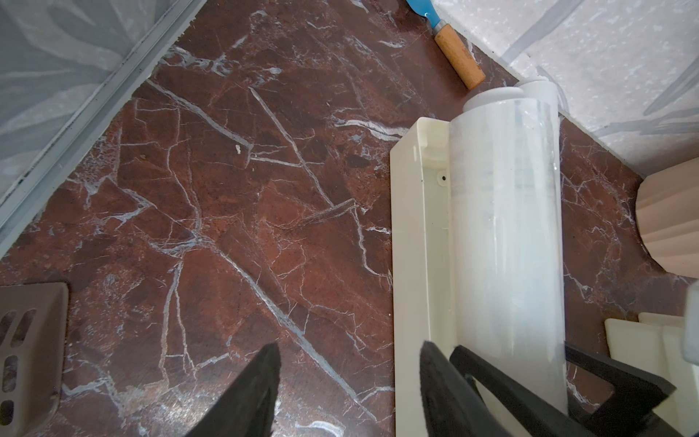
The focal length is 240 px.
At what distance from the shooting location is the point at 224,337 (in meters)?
0.213

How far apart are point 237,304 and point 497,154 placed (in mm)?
232

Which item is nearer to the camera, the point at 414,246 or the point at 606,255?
the point at 414,246

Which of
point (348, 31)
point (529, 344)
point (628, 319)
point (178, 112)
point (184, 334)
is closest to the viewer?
point (529, 344)

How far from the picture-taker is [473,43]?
34.8cm

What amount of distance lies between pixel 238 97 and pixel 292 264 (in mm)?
165

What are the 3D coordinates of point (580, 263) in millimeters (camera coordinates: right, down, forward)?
(323, 60, 341)

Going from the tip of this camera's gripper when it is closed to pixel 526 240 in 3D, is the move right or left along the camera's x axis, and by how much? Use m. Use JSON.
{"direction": "right", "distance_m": 0.111}

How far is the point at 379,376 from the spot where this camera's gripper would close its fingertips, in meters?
0.181

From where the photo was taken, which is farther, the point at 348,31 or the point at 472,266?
the point at 348,31

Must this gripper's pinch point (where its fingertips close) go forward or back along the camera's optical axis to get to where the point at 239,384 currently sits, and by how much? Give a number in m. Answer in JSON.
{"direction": "back", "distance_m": 0.022}

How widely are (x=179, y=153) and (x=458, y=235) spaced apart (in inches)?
9.76

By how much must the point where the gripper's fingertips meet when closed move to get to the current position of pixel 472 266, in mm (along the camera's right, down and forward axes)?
(85, -19, 73)

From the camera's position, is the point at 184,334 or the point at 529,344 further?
the point at 184,334

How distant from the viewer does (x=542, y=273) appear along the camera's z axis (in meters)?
0.151

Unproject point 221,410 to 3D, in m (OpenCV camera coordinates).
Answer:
(-0.033, 0.047, 0.064)

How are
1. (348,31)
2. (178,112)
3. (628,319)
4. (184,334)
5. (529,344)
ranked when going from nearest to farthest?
(529,344), (184,334), (178,112), (348,31), (628,319)

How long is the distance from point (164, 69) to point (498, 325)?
1.112ft

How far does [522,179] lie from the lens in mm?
153

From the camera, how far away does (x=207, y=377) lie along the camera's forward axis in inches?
8.08

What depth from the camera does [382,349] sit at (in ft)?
0.815

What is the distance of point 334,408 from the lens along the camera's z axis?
0.749 ft

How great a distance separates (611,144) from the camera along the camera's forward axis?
0.419 m

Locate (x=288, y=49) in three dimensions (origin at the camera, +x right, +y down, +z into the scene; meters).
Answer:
(-0.065, -0.171, 0.267)

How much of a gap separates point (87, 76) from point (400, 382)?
41.5cm

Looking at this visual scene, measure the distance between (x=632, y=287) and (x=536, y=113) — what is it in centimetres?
40.1

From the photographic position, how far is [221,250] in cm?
22.1
